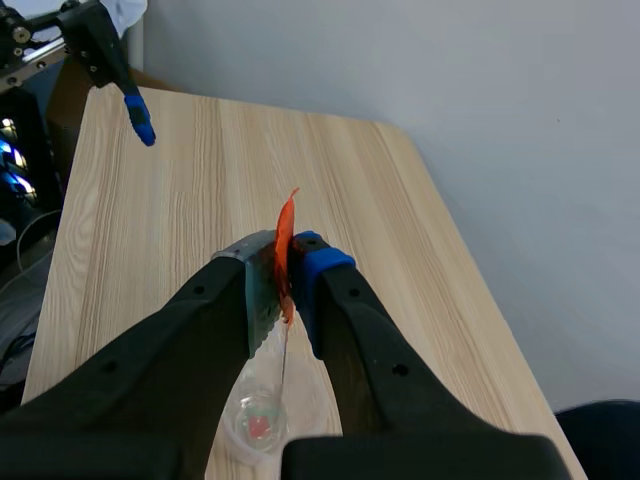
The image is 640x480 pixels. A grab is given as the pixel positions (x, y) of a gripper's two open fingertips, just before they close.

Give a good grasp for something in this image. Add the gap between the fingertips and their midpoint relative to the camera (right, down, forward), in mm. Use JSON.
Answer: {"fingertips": [[244, 471], [260, 439]], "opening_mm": 31, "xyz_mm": [-70, 209, 373]}

